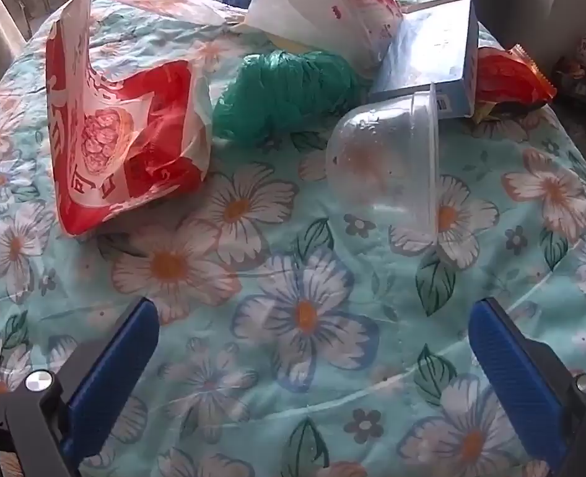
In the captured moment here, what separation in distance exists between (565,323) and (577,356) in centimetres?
2.3

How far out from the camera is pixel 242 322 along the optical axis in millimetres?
191

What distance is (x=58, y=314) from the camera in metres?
0.188

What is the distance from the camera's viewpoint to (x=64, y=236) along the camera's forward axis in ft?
0.717

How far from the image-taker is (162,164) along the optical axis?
0.228m

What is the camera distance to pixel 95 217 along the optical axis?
0.213 metres

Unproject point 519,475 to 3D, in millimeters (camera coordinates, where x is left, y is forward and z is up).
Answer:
(-119, 151, -133)

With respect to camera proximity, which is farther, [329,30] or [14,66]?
[14,66]

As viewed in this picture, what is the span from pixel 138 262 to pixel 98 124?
0.145 meters

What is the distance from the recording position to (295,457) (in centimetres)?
16.0

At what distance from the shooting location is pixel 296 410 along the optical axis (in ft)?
0.560

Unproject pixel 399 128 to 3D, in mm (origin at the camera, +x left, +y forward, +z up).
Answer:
(-50, 168, 51)

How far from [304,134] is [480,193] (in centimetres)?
12.8

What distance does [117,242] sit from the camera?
21.4 cm

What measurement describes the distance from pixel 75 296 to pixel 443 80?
0.859 feet

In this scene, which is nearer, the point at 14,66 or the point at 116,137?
the point at 116,137

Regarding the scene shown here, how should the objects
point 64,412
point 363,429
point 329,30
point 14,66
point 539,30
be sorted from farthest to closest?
point 539,30 > point 14,66 > point 329,30 > point 363,429 > point 64,412
